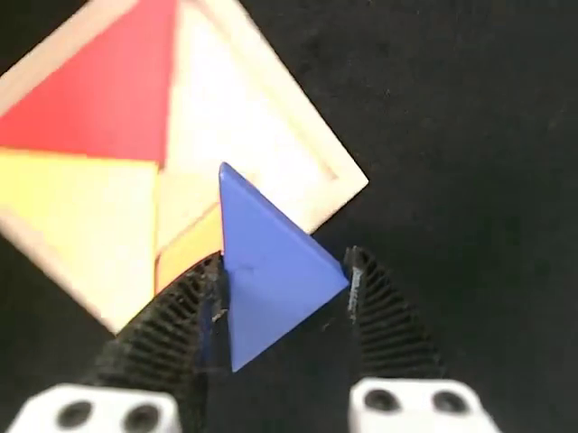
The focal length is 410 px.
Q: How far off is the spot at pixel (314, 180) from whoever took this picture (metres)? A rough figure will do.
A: Roughly 0.18m.
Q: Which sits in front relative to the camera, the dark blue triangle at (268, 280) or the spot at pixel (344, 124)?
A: I'd say the dark blue triangle at (268, 280).
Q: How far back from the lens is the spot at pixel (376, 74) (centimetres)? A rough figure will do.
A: The depth is 18cm.
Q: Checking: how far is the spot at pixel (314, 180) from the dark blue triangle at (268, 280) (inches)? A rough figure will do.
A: My estimate is 3in.
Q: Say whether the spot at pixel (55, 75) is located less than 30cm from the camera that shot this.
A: yes
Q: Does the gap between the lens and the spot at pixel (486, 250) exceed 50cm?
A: no
